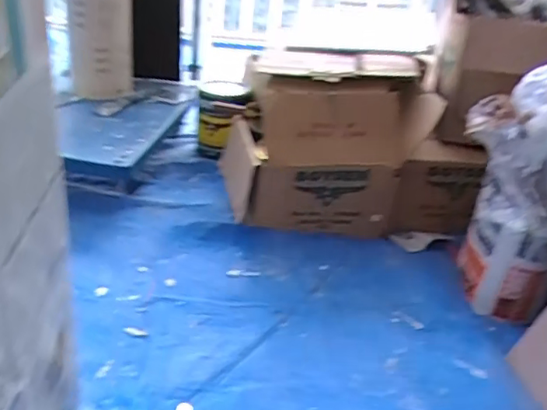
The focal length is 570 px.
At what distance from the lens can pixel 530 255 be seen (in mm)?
1152

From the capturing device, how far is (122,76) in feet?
5.591

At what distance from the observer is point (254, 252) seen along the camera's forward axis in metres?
1.325

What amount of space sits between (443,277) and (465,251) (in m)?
0.116

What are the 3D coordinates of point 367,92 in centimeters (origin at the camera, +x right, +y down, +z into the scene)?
(22.2, -26.8, 137.3)

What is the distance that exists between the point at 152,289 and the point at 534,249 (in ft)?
2.534

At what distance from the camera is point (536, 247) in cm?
114.0

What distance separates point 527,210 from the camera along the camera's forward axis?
1160 millimetres

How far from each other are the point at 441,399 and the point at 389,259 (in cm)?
38.5

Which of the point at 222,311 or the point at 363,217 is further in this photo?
the point at 363,217

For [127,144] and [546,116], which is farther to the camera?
[127,144]

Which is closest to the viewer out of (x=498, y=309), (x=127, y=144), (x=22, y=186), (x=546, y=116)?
(x=22, y=186)

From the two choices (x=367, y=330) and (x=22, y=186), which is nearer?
(x=22, y=186)

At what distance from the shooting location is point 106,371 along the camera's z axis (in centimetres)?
98.4

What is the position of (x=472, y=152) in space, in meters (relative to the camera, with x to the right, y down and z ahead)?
(0.484, -0.128, 1.418)

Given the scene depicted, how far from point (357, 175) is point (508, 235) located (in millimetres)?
364

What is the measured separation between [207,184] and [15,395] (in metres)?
1.142

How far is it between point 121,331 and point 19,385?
0.588 meters

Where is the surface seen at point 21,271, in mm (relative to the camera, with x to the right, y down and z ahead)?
(-224, 59, 494)

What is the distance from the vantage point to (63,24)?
1440 mm

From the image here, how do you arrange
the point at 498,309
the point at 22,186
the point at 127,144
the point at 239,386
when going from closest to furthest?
1. the point at 22,186
2. the point at 239,386
3. the point at 498,309
4. the point at 127,144

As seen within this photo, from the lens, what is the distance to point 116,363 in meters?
1.002

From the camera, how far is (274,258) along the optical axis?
1.325 metres
